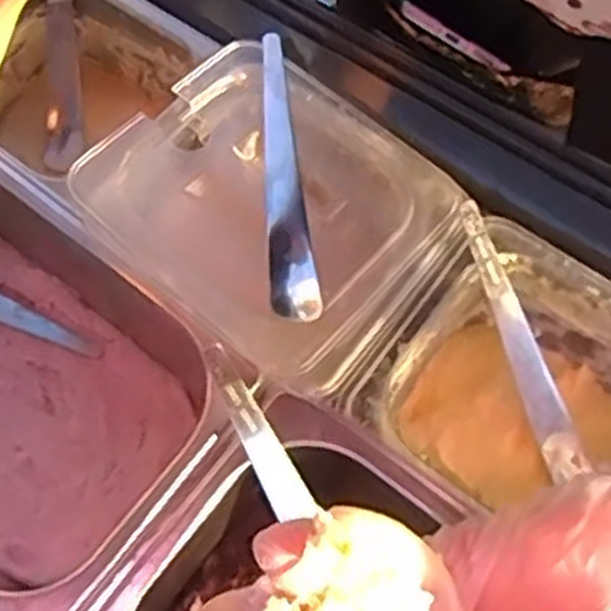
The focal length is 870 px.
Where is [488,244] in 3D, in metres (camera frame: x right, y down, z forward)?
(0.099, -0.035, 0.491)

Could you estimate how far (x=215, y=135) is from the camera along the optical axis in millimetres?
527

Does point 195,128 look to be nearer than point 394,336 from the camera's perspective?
No

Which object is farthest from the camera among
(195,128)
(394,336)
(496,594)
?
(195,128)

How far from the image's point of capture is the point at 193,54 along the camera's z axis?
0.554m

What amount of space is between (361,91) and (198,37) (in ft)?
0.889

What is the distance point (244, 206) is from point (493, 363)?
0.576 ft

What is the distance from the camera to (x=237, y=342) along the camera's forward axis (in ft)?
1.486

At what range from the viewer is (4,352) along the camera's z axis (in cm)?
52.8

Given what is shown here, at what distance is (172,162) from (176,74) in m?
0.096

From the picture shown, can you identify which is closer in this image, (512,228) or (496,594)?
(496,594)

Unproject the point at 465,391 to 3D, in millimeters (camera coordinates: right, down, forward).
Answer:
(92, 48, 536)

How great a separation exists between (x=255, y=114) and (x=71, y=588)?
283 millimetres

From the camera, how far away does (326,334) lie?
45.6 centimetres

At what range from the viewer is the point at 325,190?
512mm

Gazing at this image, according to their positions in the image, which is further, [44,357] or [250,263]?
[44,357]

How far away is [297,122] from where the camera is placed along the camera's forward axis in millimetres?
523

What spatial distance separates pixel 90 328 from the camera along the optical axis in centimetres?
53.9

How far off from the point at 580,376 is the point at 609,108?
17.0cm

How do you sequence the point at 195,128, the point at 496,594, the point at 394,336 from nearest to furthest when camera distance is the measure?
the point at 496,594
the point at 394,336
the point at 195,128

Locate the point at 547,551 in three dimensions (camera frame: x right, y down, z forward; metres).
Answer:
(0.074, 0.074, 0.295)

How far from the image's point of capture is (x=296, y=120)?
1.713 ft

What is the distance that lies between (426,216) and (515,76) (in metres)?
0.093
